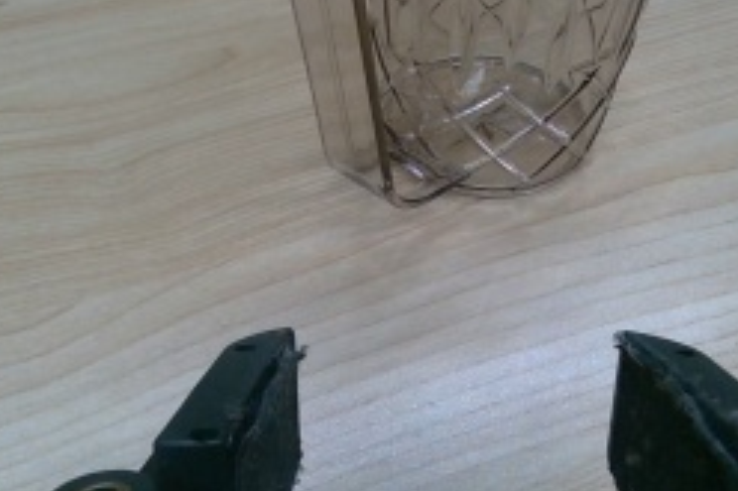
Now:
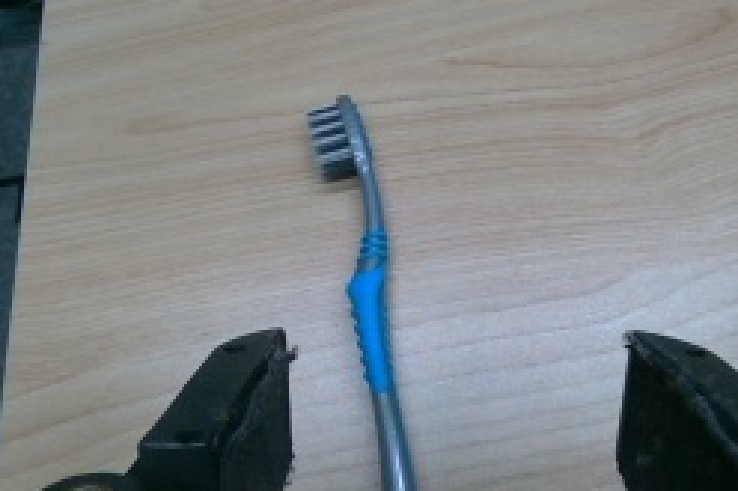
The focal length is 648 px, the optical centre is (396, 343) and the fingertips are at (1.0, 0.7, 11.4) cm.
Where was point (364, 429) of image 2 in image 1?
out of view
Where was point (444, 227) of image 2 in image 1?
out of view
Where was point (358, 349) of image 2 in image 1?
out of view
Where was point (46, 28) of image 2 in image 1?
out of view
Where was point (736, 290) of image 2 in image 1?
[193, 302]
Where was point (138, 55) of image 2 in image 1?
out of view
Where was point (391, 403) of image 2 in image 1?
out of view
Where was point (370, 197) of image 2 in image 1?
out of view
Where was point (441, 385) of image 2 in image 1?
out of view
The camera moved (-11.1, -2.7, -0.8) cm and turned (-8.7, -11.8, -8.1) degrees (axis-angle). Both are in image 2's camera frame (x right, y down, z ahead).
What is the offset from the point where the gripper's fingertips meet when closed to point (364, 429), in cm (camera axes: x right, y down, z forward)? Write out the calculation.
Same point in image 1: out of view, so can't triangulate
Depth ≈ 17.6 cm
Right of the camera = (x - centre x) × depth / focal length = (364 - 396) × 17.6 / 648 = -0.9 cm
Down from the camera = (y - centre y) × depth / focal length = (429 - 343) × 17.6 / 648 = 2.3 cm
From the fingertips = (right, down, depth) - fingertips = (-0.9, 2.3, 17.6) - (1.0, 0.7, 11.4) = (-1.9, 1.6, 6.2) cm
Between the fingers? no
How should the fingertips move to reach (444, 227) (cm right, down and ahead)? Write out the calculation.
Same point in image 1: out of view, so can't triangulate
Depth ≈ 20.0 cm
Right of the camera = (x - centre x) × depth / focal length = (444 - 396) × 20.0 / 648 = 1.5 cm
Down from the camera = (y - centre y) × depth / focal length = (227 - 343) × 20.0 / 648 = -3.6 cm
From the fingertips = (right, down, depth) - fingertips = (1.5, -3.6, 20.0) - (1.0, 0.7, 11.4) = (0.5, -4.3, 8.6) cm
Between the fingers? no
